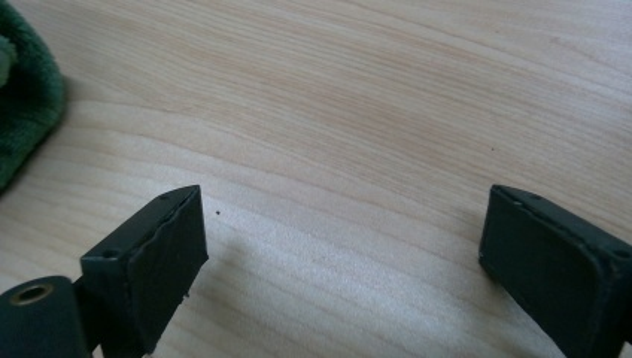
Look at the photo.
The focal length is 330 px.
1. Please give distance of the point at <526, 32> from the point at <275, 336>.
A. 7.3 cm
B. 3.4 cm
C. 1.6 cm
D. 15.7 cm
D
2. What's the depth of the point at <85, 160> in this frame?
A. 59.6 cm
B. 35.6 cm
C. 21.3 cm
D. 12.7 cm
D
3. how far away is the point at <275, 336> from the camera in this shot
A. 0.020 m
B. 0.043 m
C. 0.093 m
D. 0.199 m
C
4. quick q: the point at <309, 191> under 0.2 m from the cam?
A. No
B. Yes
B
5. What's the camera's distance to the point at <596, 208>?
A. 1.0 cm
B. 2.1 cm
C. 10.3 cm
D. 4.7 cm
C
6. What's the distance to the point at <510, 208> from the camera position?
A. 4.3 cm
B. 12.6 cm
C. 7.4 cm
C
